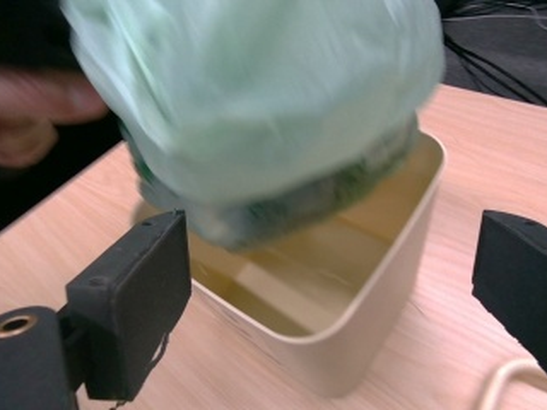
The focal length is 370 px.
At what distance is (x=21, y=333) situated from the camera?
0.060 m

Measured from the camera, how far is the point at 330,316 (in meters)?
0.314

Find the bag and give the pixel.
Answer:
[262, 103]

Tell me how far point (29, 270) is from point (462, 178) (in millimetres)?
484

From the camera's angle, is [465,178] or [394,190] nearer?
[394,190]

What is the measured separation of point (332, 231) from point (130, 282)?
1.022ft

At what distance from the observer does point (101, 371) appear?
0.225 ft

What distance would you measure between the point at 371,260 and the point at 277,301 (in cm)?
9.4

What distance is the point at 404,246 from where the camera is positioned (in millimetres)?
191

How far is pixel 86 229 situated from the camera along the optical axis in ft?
1.487

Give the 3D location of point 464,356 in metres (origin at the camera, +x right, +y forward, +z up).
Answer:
(0.144, 0.270, -0.115)

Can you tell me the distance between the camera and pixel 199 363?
0.317 metres

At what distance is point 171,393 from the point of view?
1.004ft

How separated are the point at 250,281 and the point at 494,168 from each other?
0.279 metres

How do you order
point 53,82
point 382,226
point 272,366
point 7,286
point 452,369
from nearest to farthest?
point 53,82 → point 452,369 → point 272,366 → point 382,226 → point 7,286

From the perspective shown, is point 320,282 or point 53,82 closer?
point 53,82

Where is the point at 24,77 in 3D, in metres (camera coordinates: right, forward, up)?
(-0.084, 0.131, 0.043)

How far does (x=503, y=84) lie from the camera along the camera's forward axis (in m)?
1.420
